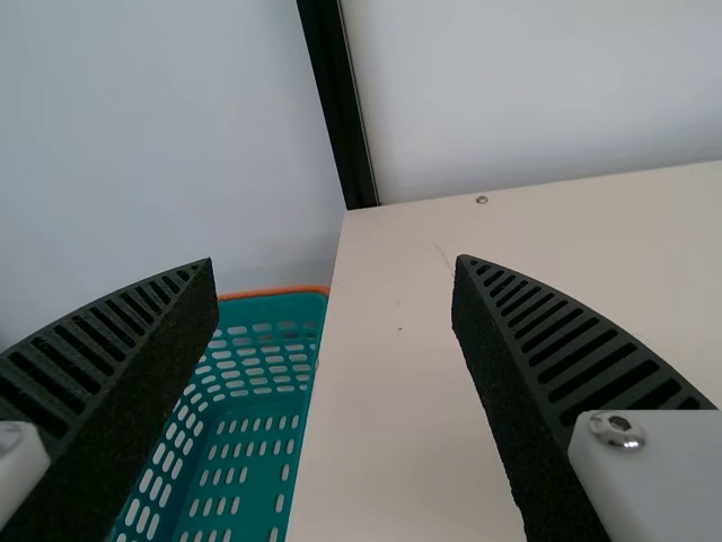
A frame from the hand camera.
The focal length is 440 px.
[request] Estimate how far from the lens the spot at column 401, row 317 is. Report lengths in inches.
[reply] About 15.6 inches
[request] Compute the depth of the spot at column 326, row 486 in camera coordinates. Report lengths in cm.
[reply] About 28.7 centimeters
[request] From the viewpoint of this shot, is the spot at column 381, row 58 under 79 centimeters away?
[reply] Yes
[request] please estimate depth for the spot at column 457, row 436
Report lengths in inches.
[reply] About 11.7 inches
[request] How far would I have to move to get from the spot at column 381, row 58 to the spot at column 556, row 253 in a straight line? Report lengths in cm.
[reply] About 28.6 centimeters
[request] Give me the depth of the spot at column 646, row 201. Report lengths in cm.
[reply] About 46.2 centimeters
